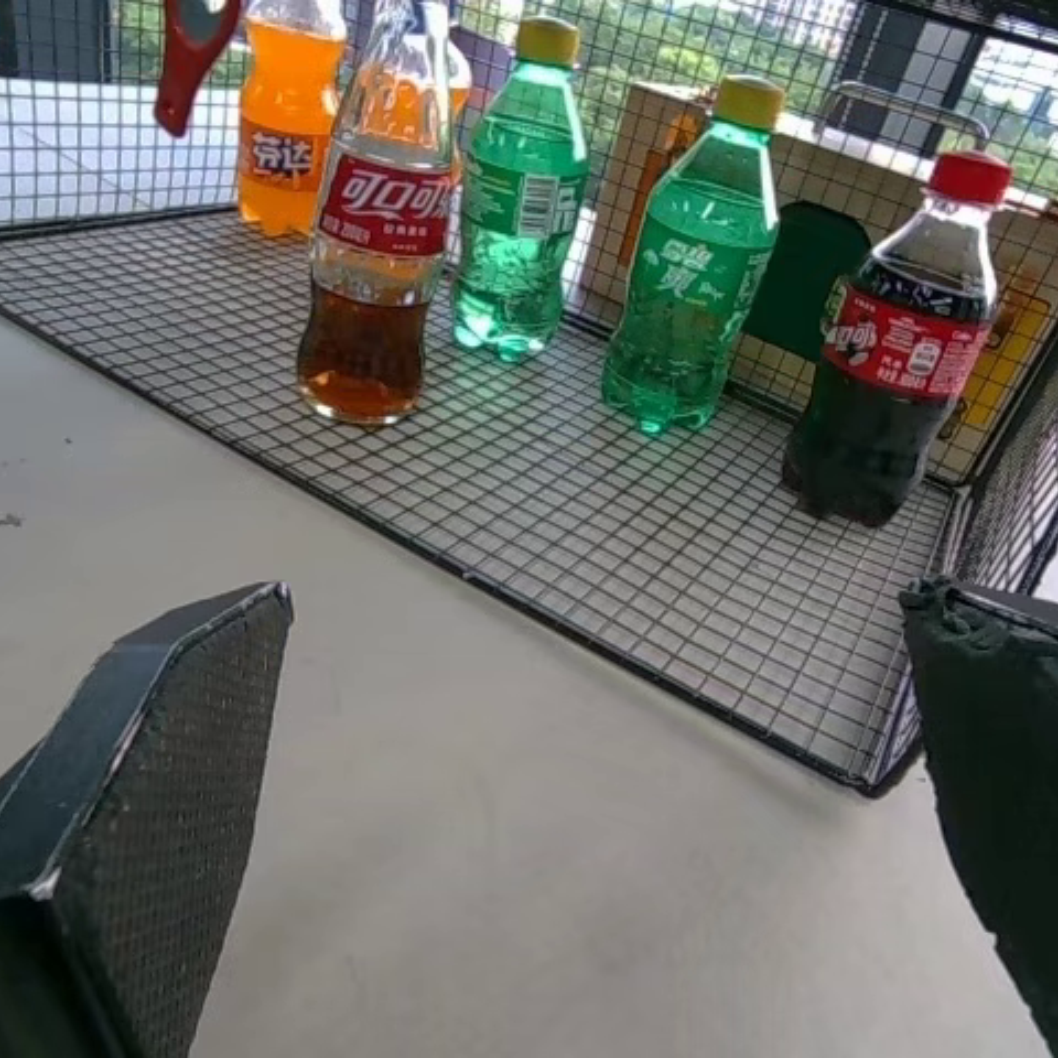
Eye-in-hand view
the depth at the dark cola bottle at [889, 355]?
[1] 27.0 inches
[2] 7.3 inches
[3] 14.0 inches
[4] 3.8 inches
3
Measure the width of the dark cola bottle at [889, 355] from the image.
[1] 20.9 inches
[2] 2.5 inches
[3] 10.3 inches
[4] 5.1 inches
2
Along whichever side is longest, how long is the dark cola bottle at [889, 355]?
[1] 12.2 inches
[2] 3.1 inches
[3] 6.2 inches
3
